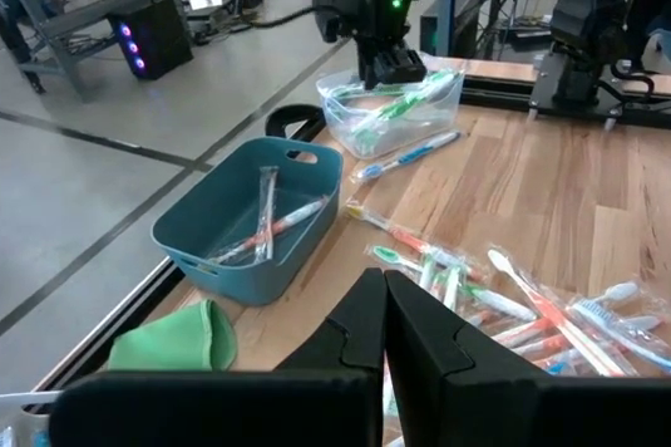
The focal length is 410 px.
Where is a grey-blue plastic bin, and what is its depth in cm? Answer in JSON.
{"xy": [210, 220], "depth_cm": 47.9}
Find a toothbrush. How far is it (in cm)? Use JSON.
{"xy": [597, 357], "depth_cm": 32.5}
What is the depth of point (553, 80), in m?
0.662
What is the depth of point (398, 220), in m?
0.498
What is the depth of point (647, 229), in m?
0.445
